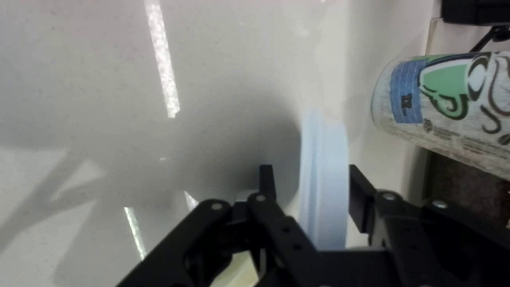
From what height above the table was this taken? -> 12.4 centimetres
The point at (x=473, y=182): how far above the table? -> 4.5 centimetres
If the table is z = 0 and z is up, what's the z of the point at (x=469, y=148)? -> 6.8 centimetres
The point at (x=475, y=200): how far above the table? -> 5.0 centimetres
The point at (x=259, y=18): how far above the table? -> 0.0 centimetres
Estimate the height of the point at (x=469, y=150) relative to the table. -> 6.8 centimetres
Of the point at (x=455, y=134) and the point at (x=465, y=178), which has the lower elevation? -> the point at (x=465, y=178)
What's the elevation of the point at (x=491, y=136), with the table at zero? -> 7.7 centimetres
